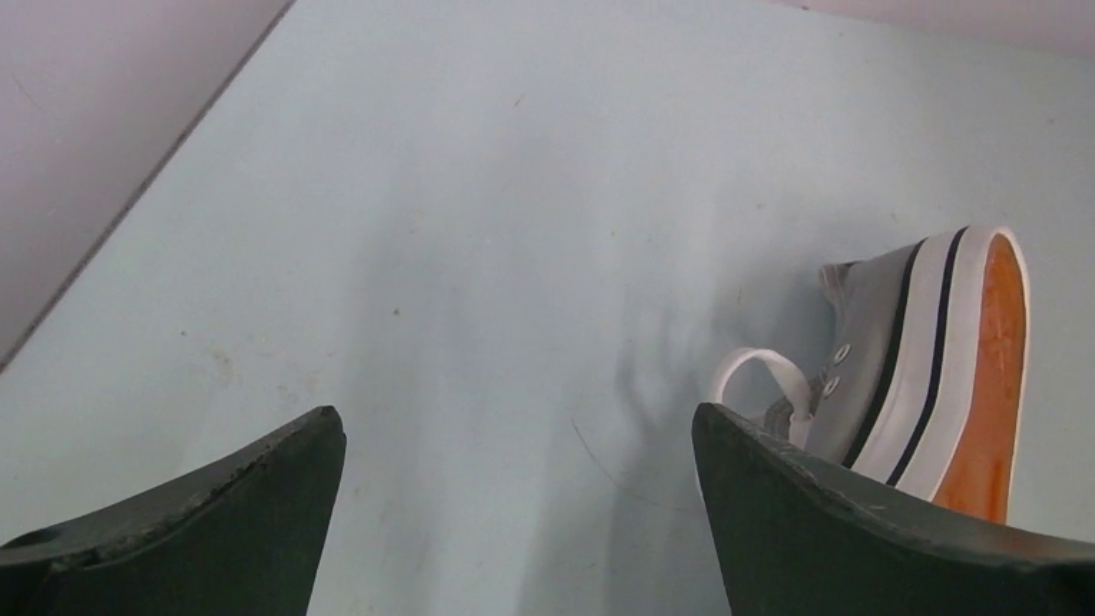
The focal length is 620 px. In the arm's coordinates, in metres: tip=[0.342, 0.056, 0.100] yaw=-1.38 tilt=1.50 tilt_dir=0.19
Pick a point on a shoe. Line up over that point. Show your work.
Shoe: at (903, 414)
Where the gripper would land: (500, 538)
Offset right in the picture ≈ 0.125 m
Offset up in the picture ≈ 0.022 m
Picture right, in the arm's axes = (cos(yaw), sin(yaw)) = (cos(-1.38), sin(-1.38)) = (0.190, -0.982)
Picture up, in the arm's axes = (-sin(yaw), cos(yaw)) = (0.982, 0.190)
Move = offset right × picture right + offset up × picture up = 0.125 × (0.190, -0.982) + 0.022 × (0.982, 0.190) = (0.045, -0.119) m
Goal = tip + move = (0.342, 0.056) + (0.045, -0.119) = (0.387, -0.063) m
Length of the move = √(0.045² + (-0.119)²) = 0.127 m
Already lined up (within 0.02 m)? 0.127 ≥ 0.02, so no
